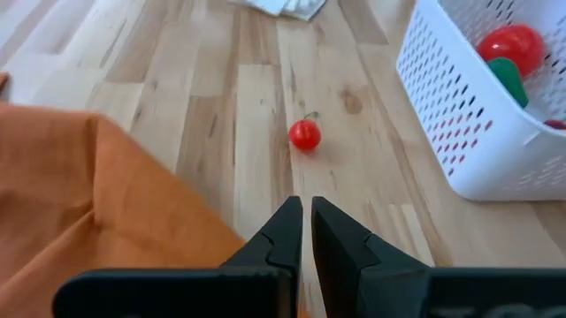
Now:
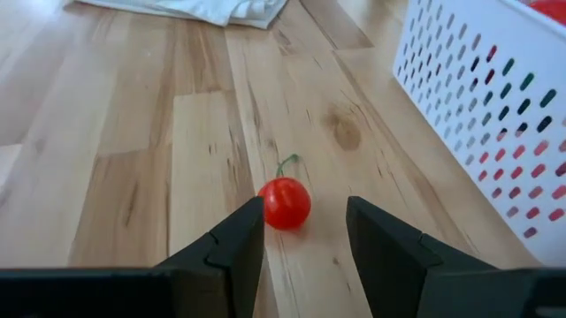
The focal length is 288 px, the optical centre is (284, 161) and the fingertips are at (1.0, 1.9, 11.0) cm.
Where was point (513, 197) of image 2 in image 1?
[446, 151]
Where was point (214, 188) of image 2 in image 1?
[262, 125]
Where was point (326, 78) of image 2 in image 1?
[347, 64]
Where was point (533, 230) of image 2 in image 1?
[453, 170]
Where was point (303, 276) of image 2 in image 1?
[311, 177]
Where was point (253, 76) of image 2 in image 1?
[294, 56]
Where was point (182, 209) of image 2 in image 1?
[243, 134]
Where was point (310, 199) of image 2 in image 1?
[321, 136]
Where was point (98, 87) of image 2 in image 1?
[187, 52]
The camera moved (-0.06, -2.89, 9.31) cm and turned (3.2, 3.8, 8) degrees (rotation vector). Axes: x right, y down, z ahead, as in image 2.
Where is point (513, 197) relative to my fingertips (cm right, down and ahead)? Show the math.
Same point in image 1: (446, 151)
Lens distortion: small
Without the rotation = (446, 151) rotated by (-3.2, -3.8, -8) degrees = (420, 147)
Parallax in x = 420 - 513 = -93 px
Pixels from centre = 420 - 284 = 136 px
Depth = (focal length × move right - pixels from centre × move ahead) / parallax = (288 × (-0.06) - 136 × 9.31) / (-93) = (-17.28 - 1266.16) / (-93) = -1283.44 / (-93) = 13.8 cm
Right of the camera ≈ 11.1 cm
Down from the camera ≈ 1.8 cm
Offset = (right, down, depth) - fingertips = (11.1, 1.8, 13.8) - (1.0, 1.9, 11.0) = (10.1, -0.1, 2.8) cm
Between the fingers? no
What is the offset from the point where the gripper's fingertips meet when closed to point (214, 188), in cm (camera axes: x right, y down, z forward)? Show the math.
Same point in image 1: (262, 125)
Lens distortion: small
Without the rotation = (262, 125) rotated by (-3.2, -3.8, -8) degrees = (239, 146)
Parallax in y = 146 - 188 = -42 px
Pixels from centre = 146 - 161 = -15 px
Depth = (focal length × move down - pixels from centre × move ahead) / parallax = (288 × (-2.89) - (-15) × 9.31) / (-42) = (-832.32 - (-139.65)) / (-42) = -692.67 / (-42) = 16.5 cm
Right of the camera = (x - centre x) × depth / focal length = (214 - 284) × 16.5 / 288 = -4.0 cm
Down from the camera = (y - centre y) × depth / focal length = (188 - 161) × 16.5 / 288 = 1.5 cm
Offset = (right, down, depth) - fingertips = (-4.0, 1.5, 16.5) - (1.0, 1.9, 11.0) = (-5.0, -0.4, 5.5) cm
Between the fingers? no
